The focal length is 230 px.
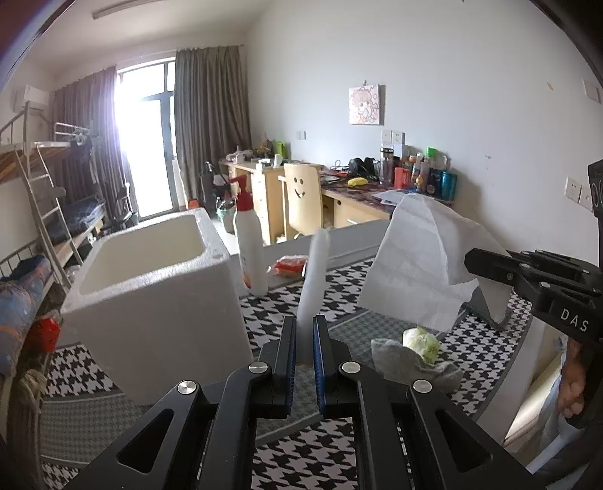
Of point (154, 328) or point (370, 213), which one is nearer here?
point (154, 328)

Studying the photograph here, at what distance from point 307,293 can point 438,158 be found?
1273mm

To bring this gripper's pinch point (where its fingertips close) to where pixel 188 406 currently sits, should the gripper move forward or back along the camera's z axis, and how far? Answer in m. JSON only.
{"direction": "back", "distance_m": 0.074}

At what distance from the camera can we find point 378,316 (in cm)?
34.2

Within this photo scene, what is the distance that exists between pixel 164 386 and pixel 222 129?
3.735 meters

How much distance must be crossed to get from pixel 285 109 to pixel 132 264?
2567mm

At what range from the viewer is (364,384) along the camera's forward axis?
70 mm

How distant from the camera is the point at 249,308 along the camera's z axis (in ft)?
1.192

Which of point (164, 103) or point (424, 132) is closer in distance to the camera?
point (424, 132)

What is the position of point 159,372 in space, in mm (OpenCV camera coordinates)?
(-147, 113, 185)

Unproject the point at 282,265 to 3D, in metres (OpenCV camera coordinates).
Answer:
(-0.038, 0.006, 0.440)

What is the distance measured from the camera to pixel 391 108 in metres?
1.132

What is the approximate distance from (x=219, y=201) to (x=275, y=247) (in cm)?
246.2

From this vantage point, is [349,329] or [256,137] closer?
[349,329]

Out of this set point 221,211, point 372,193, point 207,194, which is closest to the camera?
point 372,193

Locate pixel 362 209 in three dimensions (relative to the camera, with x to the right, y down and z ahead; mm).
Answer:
(241, -216, 896)

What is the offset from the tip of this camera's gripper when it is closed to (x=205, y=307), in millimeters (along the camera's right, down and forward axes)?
(-83, 3, 54)

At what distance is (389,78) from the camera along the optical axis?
1.034 metres

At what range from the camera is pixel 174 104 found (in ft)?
8.047

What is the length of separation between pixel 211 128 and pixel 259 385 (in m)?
3.803

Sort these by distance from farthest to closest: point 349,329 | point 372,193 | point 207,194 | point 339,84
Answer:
1. point 207,194
2. point 339,84
3. point 372,193
4. point 349,329

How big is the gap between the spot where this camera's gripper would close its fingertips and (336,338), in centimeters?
19.8

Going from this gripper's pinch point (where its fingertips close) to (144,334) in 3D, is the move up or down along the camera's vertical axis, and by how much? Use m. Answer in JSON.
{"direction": "down", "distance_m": 0.028}

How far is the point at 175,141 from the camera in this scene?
2744 millimetres

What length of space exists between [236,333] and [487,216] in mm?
1213

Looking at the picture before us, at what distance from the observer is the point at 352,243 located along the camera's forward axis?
0.559 m

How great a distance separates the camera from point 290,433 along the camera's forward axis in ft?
0.629
